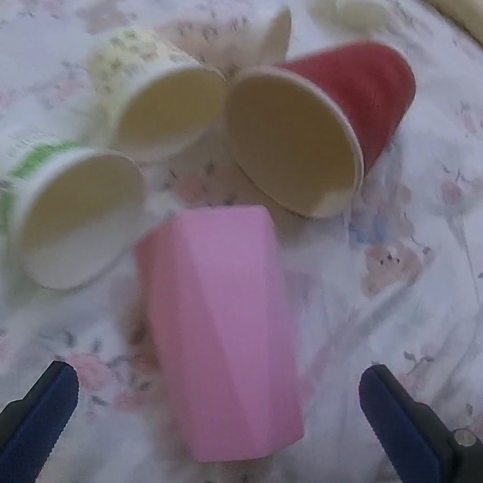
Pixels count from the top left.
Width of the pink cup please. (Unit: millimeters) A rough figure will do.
57mm.
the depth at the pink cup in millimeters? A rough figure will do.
116mm.
